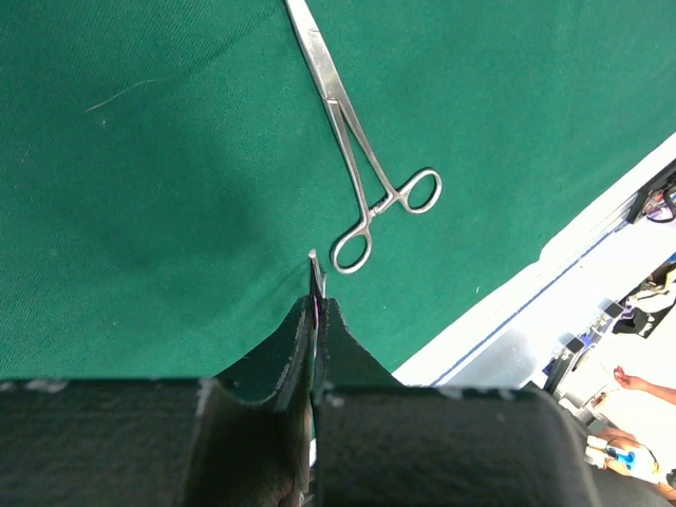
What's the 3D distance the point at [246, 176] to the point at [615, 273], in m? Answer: Approx. 0.730 m.
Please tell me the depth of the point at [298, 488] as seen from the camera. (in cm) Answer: Approx. 7.8 cm.
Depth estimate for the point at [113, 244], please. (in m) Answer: Approx. 0.132 m.
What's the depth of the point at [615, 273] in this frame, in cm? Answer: Approx. 68.0 cm.
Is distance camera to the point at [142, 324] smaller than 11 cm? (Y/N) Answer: N.
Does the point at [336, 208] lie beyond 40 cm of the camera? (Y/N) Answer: N.
